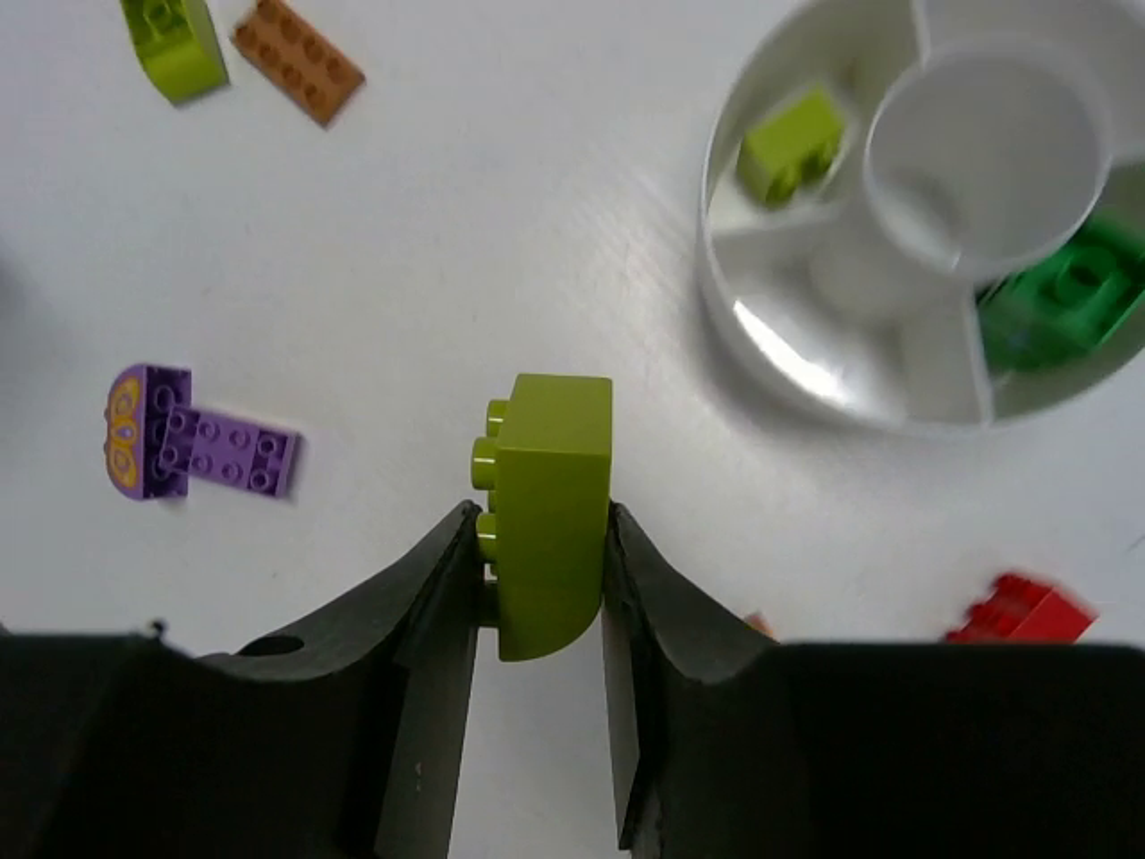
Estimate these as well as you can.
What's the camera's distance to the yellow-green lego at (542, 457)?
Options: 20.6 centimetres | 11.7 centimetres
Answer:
11.7 centimetres
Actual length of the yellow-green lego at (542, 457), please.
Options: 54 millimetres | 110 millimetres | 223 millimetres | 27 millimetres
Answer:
54 millimetres
